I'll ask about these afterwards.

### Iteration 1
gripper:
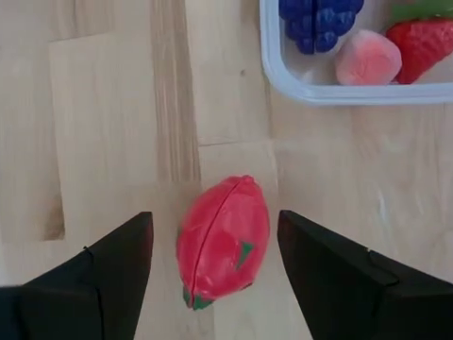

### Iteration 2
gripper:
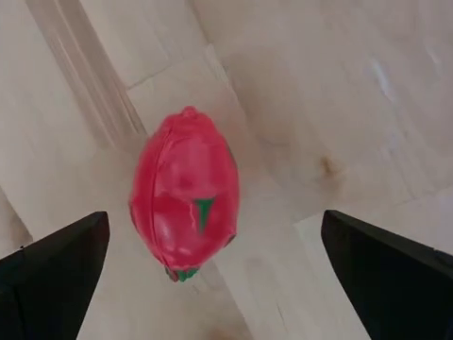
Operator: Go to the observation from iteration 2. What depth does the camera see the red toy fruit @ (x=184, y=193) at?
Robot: 11.2 cm from the camera.
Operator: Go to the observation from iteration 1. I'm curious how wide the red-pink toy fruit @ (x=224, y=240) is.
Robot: 4.9 cm wide.
